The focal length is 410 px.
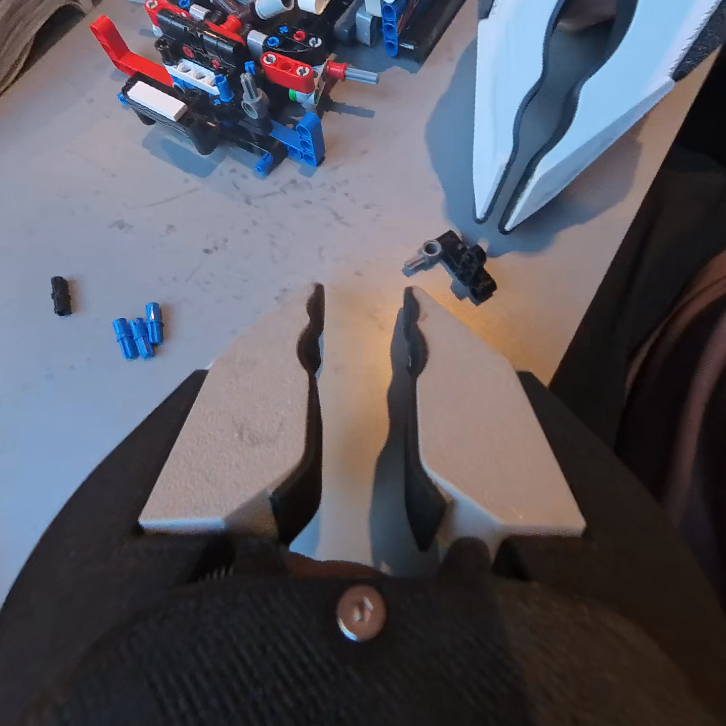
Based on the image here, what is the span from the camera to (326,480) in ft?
0.486

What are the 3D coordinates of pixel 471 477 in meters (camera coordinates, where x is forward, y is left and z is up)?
(0.072, -0.019, -0.019)

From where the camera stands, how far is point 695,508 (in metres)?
0.165

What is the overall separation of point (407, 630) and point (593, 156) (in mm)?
150

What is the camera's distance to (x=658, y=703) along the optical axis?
46mm

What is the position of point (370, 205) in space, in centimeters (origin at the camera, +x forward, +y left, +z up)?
(17.2, -0.3, 6.9)

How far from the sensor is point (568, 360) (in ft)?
0.775

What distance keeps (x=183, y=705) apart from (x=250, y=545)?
19mm

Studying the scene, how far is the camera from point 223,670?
0.048 metres

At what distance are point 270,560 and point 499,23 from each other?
0.160 meters

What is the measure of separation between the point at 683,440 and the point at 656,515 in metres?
0.142

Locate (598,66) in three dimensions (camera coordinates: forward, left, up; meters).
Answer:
(0.124, -0.076, 0.097)

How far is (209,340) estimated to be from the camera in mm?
160

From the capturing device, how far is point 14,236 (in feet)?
0.568

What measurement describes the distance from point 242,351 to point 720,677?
0.095 meters

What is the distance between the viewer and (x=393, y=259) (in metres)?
0.166

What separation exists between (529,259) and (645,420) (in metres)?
0.108

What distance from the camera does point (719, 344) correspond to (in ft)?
0.597
